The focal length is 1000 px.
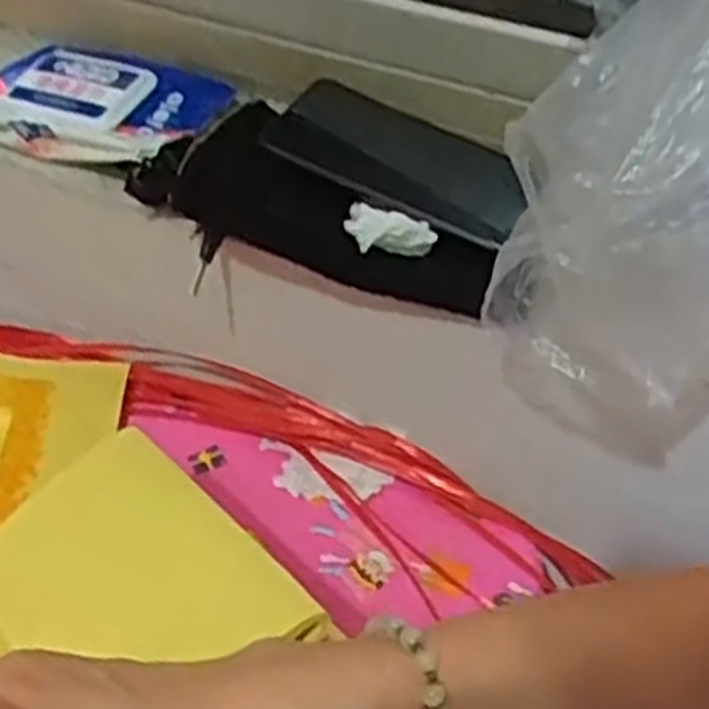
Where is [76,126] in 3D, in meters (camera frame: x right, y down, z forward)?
(-0.162, -0.133, 0.598)

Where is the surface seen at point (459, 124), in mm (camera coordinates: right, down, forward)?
(61, -133, 588)

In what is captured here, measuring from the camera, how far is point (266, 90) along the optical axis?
2.146 feet

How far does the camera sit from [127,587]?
1.464ft

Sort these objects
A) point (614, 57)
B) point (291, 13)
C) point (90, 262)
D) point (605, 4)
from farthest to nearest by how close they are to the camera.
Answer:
point (90, 262) > point (291, 13) > point (605, 4) > point (614, 57)

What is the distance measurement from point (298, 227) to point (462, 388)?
0.128 meters

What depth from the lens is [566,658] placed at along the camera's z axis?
0.360 metres

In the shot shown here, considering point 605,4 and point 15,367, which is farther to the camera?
point 15,367

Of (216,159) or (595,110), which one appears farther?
(216,159)

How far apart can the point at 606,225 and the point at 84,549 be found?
10.86 inches

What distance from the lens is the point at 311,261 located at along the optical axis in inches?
21.20

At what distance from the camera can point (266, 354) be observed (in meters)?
0.619

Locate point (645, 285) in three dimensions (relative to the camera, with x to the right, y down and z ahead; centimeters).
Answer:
(11.7, -2.8, 40.4)

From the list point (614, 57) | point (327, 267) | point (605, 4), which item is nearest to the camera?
point (614, 57)

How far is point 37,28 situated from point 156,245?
0.209 metres

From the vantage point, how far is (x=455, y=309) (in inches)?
20.68

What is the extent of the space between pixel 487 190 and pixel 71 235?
0.875 feet

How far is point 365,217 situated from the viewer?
543 millimetres

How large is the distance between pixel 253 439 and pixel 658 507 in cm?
24.6

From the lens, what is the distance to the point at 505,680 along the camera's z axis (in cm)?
35.3

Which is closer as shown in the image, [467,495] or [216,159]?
[216,159]

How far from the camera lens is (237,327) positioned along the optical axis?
2.048 ft

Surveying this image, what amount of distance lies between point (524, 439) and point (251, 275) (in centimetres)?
18.6
